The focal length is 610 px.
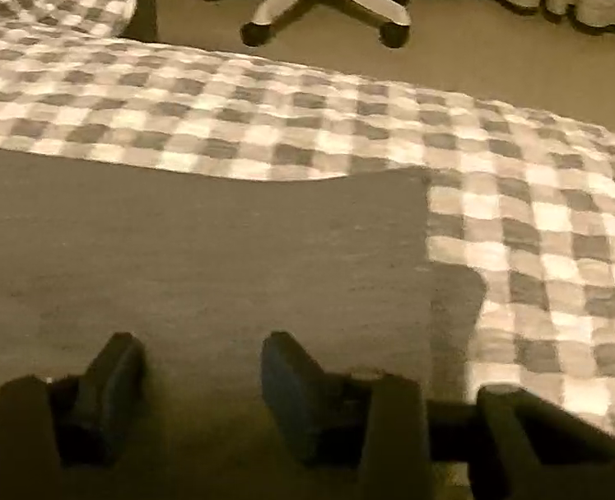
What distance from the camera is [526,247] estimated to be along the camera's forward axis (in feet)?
0.797

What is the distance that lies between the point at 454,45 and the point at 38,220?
1.355 meters

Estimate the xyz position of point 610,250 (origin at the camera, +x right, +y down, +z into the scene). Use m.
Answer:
(0.133, 0.002, 0.246)

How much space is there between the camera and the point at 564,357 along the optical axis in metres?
0.202

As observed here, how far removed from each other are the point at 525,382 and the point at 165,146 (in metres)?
0.189

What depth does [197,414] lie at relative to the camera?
0.146 m

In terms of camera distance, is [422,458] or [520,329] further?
[520,329]

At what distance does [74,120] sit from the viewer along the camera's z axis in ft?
0.967

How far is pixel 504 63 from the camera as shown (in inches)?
53.04

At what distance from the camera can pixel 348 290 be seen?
0.185 metres

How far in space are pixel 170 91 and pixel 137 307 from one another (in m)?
0.178

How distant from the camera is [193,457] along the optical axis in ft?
0.456

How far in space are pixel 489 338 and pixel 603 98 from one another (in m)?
1.303

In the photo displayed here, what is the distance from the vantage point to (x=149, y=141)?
0.928 feet

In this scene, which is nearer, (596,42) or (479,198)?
(479,198)

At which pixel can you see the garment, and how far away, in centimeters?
(132, 242), 20.1 centimeters

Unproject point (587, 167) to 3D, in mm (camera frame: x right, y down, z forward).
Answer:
(144, -39, 288)

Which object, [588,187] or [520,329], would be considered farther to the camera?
[588,187]
